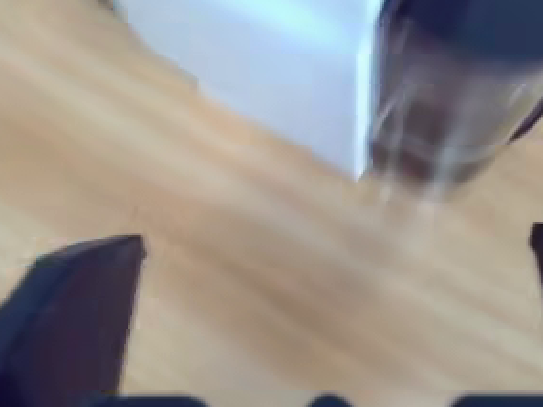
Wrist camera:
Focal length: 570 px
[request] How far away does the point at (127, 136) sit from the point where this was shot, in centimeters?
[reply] The point at (127, 136) sits about 39.9 centimeters away.
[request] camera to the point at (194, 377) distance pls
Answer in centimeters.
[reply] Its depth is about 35.2 centimeters.
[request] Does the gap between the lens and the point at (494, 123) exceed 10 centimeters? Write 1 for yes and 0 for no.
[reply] 1
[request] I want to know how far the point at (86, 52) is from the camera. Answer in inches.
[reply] Estimated at 16.5 inches.
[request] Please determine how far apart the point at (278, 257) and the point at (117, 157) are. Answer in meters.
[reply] I get 0.128 meters.
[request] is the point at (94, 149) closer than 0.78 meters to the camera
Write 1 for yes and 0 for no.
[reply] 1
